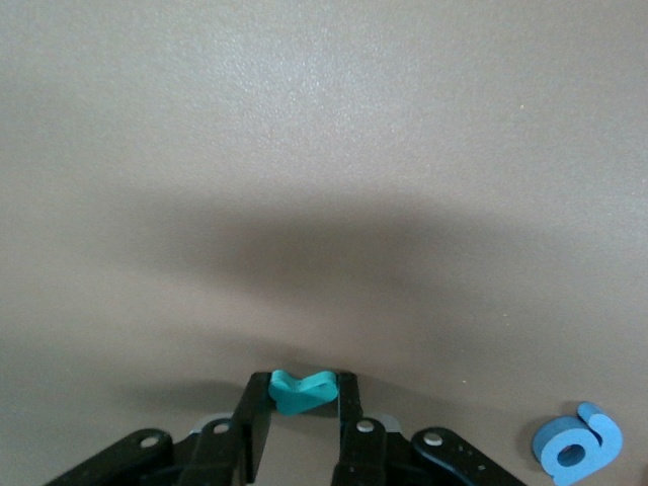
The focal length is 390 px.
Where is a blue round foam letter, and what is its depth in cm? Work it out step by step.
Position in the image: (578, 444)
Edges: (541, 464), (615, 422)
Apparent size = √((615 - 541)² + (464 - 422)²) = 85 px
Physical size ≈ 3.3 cm
Distance from the camera = focal length × physical size / apparent size = 390 × 3.3 / 85 = 15.1 cm
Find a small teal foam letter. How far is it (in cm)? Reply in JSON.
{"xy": [301, 391], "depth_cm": 15.1}
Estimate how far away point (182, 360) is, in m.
0.16
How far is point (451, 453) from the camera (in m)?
0.10
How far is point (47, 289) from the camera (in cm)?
15.0
